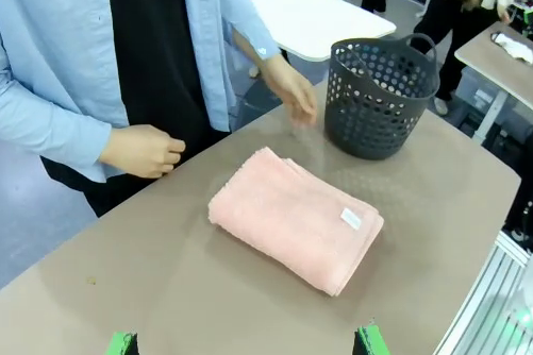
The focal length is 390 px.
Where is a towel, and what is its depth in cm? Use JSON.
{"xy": [314, 227], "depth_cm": 61.3}
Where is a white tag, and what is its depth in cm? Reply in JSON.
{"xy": [349, 217], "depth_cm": 63.4}
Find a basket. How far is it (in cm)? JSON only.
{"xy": [370, 111], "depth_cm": 69.9}
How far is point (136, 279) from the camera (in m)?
0.615
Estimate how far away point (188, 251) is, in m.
0.652
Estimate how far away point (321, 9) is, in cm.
135.5
